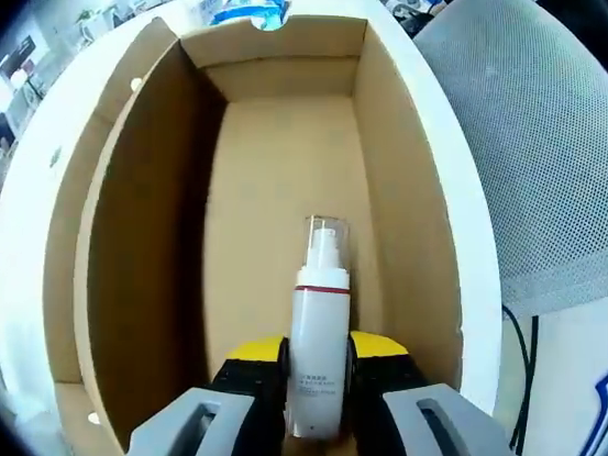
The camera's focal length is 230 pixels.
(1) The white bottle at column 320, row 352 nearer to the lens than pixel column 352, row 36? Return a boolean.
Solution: true
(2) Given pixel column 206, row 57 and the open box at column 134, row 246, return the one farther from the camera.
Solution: pixel column 206, row 57
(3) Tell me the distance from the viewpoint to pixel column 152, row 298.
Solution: about 11.5 cm
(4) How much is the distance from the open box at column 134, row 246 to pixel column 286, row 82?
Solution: about 18.2 cm
